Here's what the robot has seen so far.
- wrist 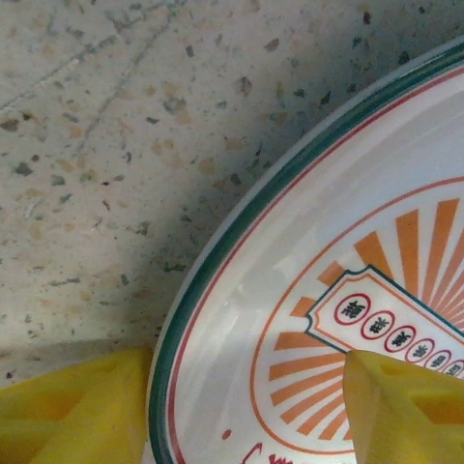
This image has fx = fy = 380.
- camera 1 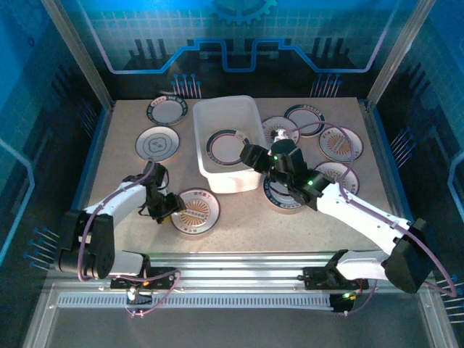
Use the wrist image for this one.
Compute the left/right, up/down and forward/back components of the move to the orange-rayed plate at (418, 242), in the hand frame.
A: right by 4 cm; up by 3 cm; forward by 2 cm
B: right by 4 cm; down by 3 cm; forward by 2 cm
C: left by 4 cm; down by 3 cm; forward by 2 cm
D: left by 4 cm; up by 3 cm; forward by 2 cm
A
